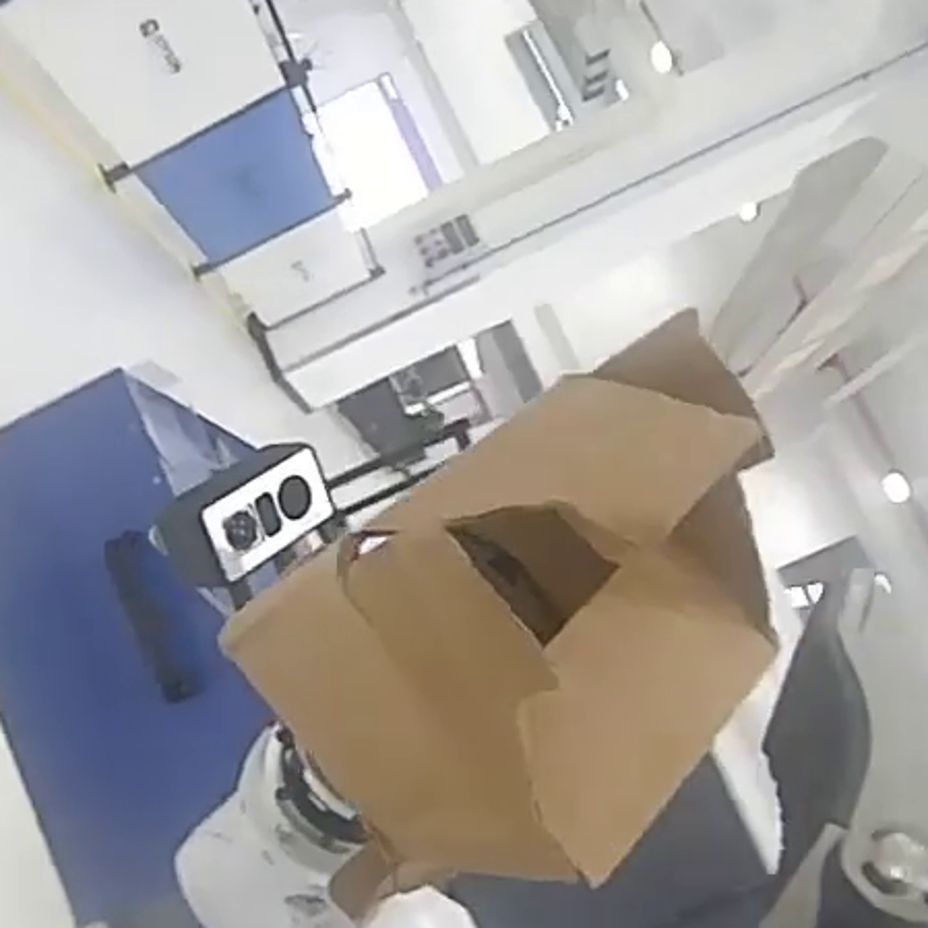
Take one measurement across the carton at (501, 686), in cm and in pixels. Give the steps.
True size ≈ 11.6 cm
Edge pixels: (340, 799), (747, 515)
Size in pixels = √((747 - 340)² + (799 - 515)²) = 496 px
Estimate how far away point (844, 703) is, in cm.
10.5
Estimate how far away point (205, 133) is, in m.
4.984
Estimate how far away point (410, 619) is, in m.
0.212
